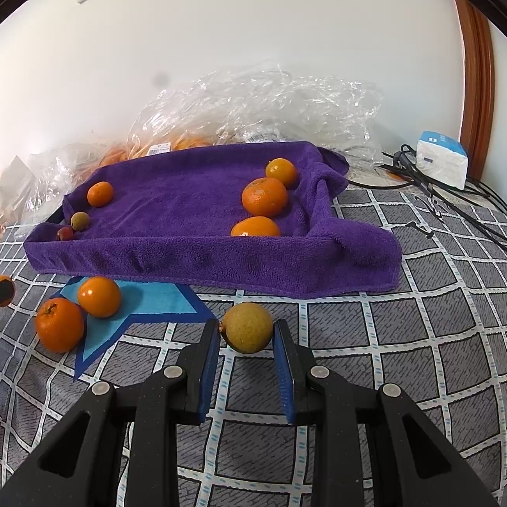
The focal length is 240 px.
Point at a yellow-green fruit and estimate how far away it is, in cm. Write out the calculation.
Location: (247, 327)
Opposite edges: (246, 302), (246, 353)
Apparent size = 353 - 302 = 51 px
Real size ≈ 2.5 cm
Depth = focal length * real size / apparent size = 240 * 2.5 / 51 = 11.8 cm
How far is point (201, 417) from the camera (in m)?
0.064
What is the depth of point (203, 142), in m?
0.359
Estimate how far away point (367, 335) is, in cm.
12.8
